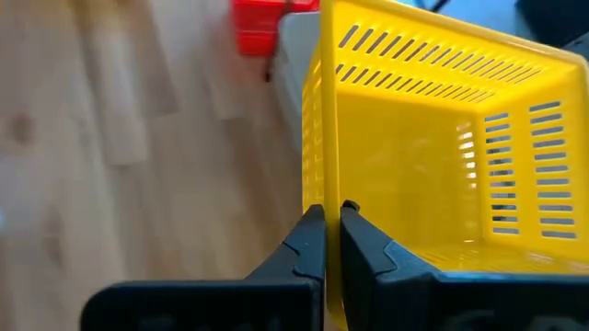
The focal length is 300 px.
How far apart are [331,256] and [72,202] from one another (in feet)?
1.026

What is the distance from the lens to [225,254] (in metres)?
0.328

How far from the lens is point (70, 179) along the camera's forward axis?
303 mm

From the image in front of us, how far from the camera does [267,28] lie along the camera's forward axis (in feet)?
1.288

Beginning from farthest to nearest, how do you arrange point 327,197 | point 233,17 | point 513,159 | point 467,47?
point 233,17 > point 513,159 > point 467,47 > point 327,197

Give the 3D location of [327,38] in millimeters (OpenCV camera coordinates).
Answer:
(12, -53, 123)

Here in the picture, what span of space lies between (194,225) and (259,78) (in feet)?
0.697

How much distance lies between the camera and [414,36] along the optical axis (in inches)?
6.52

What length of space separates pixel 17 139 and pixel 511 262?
1.457 feet

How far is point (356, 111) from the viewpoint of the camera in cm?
20.8

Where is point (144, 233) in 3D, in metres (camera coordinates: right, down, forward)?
(-0.160, 0.070, 0.309)

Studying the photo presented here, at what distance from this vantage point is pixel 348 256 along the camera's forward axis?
0.080 m

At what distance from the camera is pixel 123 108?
34.2 centimetres

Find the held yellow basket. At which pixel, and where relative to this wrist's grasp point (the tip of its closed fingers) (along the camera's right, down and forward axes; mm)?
[414, 138], offset (76, -40, 113)

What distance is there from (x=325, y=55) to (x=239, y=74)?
1.005 feet

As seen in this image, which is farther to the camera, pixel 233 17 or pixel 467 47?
pixel 233 17

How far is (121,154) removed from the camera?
326 mm

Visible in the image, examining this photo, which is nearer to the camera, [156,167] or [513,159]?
[513,159]
